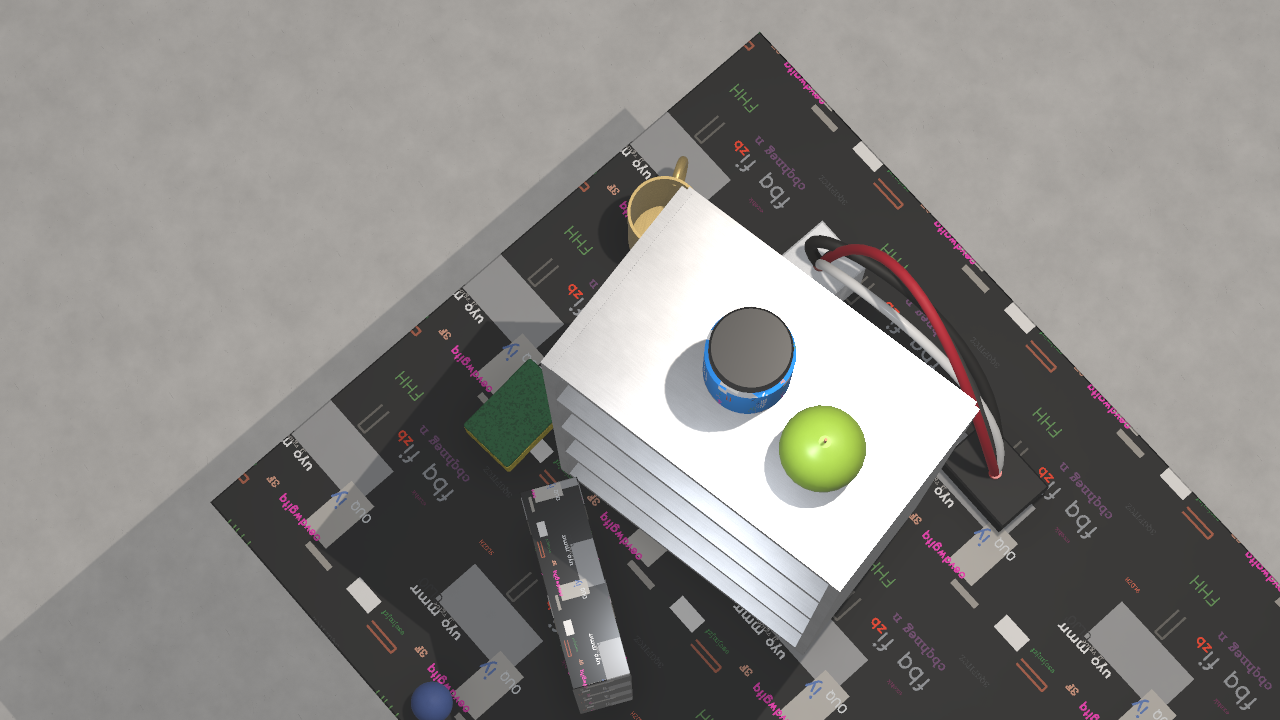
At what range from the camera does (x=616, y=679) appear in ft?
8.225

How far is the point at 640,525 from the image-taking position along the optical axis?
2.808 m

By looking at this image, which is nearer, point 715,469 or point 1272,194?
point 715,469

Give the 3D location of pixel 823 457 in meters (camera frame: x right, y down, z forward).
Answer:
(0.150, 0.080, 2.206)

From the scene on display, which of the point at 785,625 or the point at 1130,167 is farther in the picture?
the point at 1130,167

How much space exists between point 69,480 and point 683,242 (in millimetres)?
1620

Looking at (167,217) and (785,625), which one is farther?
(167,217)

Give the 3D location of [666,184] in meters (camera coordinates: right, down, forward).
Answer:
(0.027, -0.182, 2.801)

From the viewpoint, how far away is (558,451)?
2723 millimetres

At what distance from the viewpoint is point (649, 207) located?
2.877m

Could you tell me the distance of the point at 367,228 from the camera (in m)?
3.756

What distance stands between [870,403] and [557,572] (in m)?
0.389

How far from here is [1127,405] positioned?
12.145ft

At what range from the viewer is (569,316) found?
2865mm

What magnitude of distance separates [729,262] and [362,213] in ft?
5.021

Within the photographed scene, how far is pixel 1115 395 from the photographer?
3.705m

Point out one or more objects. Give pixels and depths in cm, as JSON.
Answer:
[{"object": "jar", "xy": [749, 360], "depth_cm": 219.1}, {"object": "box", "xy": [578, 595], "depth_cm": 250.4}]

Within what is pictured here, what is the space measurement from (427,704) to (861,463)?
702mm
